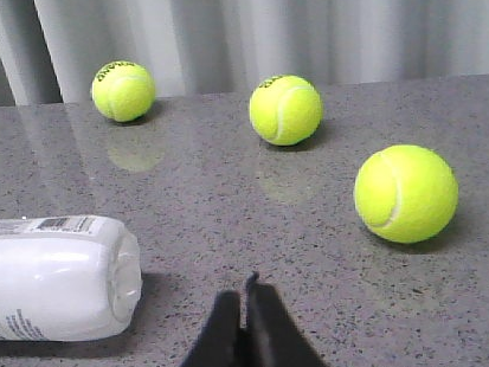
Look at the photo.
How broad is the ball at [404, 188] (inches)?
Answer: 2.6
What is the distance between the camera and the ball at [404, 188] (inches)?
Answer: 14.5
